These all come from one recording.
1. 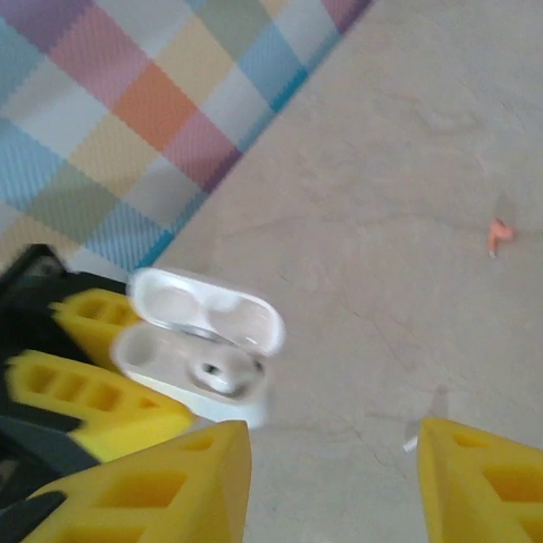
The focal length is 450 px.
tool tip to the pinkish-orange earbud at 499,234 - 33.3 centimetres
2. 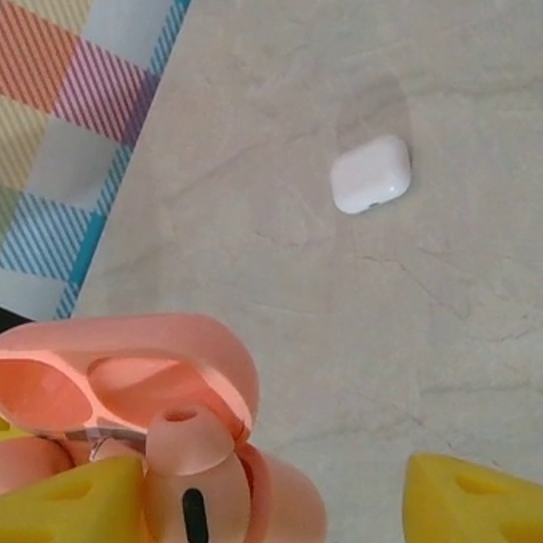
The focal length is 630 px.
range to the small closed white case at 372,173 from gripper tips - 34.5 centimetres
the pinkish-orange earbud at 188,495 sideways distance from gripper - Left by 1.3 centimetres
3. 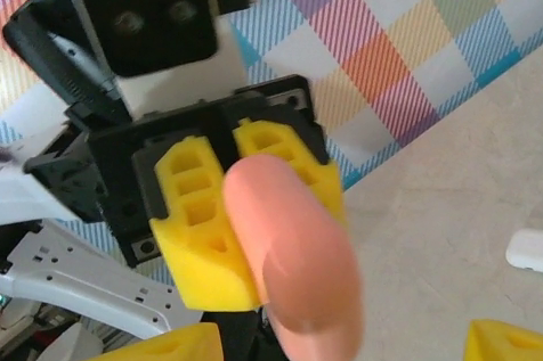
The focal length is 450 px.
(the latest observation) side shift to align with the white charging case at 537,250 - Right by 20.1 centimetres
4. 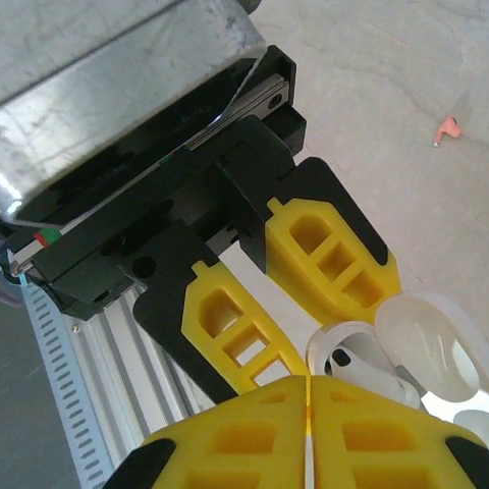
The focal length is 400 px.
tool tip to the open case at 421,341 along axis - 1.2 centimetres
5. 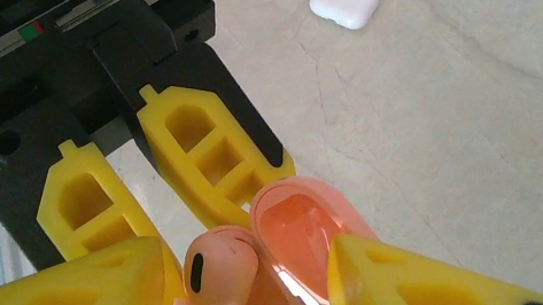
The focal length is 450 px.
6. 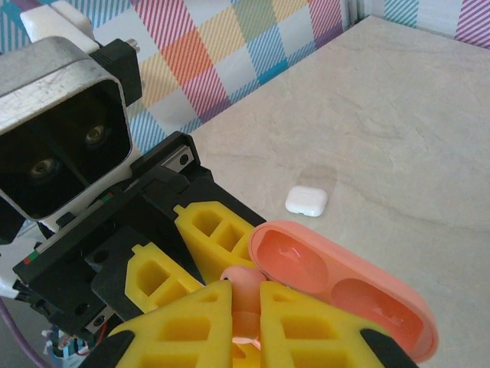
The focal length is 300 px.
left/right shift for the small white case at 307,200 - Right by 9.3 centimetres
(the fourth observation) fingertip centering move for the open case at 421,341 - Right by 2.9 centimetres; up by 0.6 centimetres
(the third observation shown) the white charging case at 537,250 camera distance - 44.7 centimetres
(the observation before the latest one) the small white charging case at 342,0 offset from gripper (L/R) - Right by 9.2 centimetres
